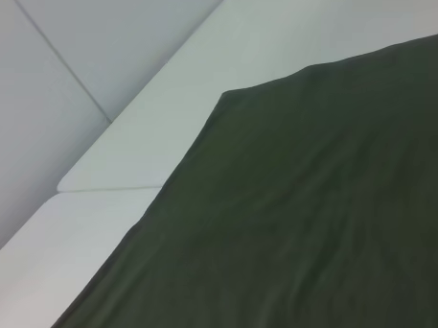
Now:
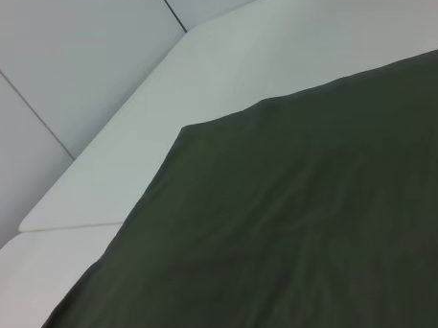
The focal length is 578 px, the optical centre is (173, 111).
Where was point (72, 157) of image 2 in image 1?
[109, 120]
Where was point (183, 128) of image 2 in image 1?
[224, 93]
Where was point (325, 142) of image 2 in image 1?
[376, 111]
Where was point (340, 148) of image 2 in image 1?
[393, 117]
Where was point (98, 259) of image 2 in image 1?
[137, 221]
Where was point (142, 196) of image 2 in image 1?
[181, 160]
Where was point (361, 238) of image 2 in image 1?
[416, 210]
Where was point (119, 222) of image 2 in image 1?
[158, 186]
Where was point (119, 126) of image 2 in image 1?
[157, 90]
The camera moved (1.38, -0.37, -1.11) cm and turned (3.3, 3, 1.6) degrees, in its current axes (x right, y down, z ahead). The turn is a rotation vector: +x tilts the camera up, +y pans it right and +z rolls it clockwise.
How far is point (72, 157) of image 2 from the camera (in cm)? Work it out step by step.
In image 1: (109, 120)
Lens distortion: small
With the camera's turn undone = (109, 120) rotated by (-3.3, -3, -1.6) degrees = (79, 156)
Disparity in x = 79 - 72 = 7 px, too small to triangulate
Depth: about 102.8 cm
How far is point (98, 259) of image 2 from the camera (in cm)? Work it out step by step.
In image 1: (137, 221)
Lens distortion: small
With the camera's turn undone = (137, 221) rotated by (-3.3, -3, -1.6) degrees = (109, 258)
Disparity in x = 109 - 98 = 11 px
Pixels from centre = 109 - 173 = -64 px
Depth = (focal length * move right - pixels from centre * move ahead) / disparity = (578 * 1.38 - (-64) * (-1.11)) / 11 = (797.64 - 71.04) / 11 = 726.6 / 11 = 66.1 cm
